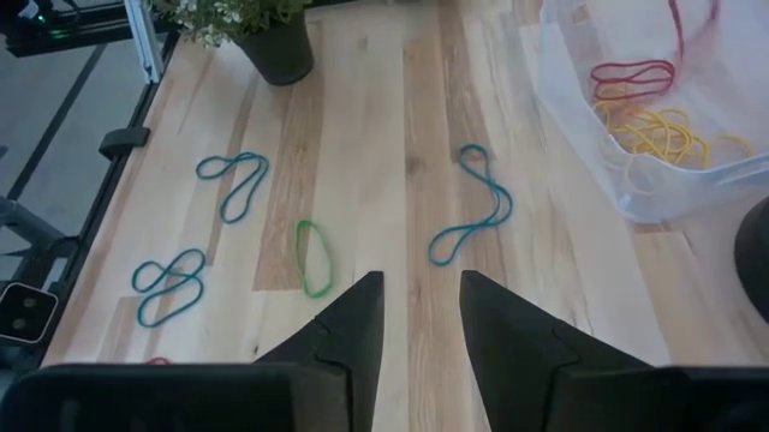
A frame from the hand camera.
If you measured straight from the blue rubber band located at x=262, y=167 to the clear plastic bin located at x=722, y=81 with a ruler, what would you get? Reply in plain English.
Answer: Straight-line distance, the blue rubber band located at x=262, y=167 to the clear plastic bin located at x=722, y=81: 44.4 cm.
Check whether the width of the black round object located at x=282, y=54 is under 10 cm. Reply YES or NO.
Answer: YES
